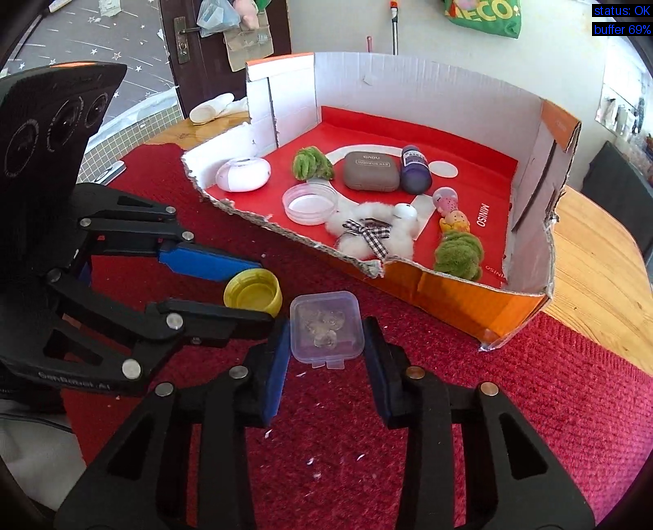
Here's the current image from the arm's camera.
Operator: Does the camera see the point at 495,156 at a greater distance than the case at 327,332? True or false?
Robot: True
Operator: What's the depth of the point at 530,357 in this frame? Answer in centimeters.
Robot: 10.3 cm
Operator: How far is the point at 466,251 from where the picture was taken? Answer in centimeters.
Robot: 11.3 cm
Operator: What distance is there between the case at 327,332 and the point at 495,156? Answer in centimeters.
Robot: 24.5 cm
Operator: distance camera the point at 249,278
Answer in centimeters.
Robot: 12.6 cm
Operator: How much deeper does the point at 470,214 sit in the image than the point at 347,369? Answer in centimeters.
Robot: 6.3 cm
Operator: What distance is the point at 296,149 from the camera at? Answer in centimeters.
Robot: 26.4 cm
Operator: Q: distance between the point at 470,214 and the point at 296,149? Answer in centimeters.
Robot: 19.4 cm
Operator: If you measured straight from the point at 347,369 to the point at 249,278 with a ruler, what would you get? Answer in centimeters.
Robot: 6.7 cm
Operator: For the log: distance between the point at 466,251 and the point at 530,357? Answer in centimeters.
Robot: 7.9 cm
